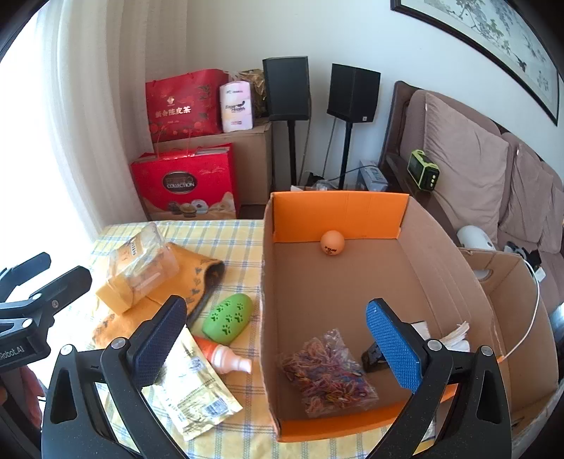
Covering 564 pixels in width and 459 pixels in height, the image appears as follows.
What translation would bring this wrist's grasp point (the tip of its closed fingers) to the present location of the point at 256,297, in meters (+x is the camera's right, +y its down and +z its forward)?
(-0.029, 0.049, 0.159)

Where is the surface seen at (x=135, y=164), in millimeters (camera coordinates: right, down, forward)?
(-426, -214, 533)

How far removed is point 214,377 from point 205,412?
43 mm

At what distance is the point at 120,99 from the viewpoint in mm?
398

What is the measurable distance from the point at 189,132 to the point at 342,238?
53.4 cm

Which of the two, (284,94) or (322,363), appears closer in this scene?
(322,363)

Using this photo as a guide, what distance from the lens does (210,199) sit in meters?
0.63

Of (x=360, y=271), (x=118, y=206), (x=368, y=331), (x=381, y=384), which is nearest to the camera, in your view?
(x=381, y=384)

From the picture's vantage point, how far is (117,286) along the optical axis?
220mm

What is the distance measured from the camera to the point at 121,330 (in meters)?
0.22

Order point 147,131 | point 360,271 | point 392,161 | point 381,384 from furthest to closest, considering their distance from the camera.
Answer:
point 392,161, point 147,131, point 360,271, point 381,384

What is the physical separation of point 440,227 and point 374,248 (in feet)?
0.41

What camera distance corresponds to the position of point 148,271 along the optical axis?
243 millimetres

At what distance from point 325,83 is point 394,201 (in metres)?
0.73

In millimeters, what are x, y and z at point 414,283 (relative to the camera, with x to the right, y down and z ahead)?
(218, 77, 287)

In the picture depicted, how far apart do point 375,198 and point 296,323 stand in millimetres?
223

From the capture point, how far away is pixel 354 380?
0.17m

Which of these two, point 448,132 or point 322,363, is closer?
point 322,363

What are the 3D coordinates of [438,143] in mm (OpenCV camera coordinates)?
(596, -337, 582)

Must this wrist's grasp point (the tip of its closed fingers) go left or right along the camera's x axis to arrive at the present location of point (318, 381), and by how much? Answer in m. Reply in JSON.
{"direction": "right", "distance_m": 0.041}

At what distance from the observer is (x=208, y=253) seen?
34.7 cm

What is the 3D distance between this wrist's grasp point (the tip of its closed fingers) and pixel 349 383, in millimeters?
136

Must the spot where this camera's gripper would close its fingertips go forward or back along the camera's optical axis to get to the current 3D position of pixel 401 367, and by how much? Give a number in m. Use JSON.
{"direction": "back", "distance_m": 0.066}

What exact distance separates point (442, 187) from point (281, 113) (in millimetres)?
623

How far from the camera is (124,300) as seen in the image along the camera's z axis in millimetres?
231

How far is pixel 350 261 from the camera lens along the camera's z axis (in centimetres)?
32.8

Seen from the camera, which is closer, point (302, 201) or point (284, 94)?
point (302, 201)
